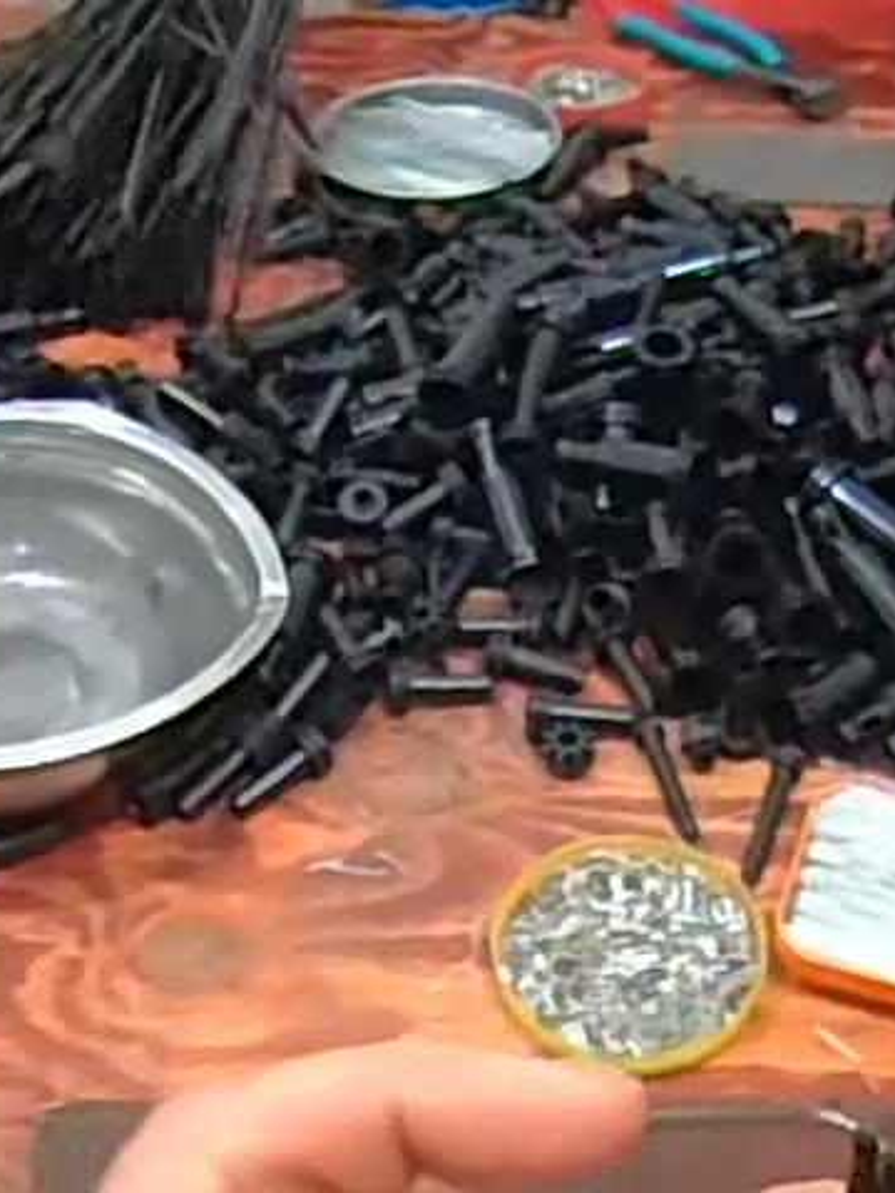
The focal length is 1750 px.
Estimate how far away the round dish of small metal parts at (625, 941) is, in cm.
55.2
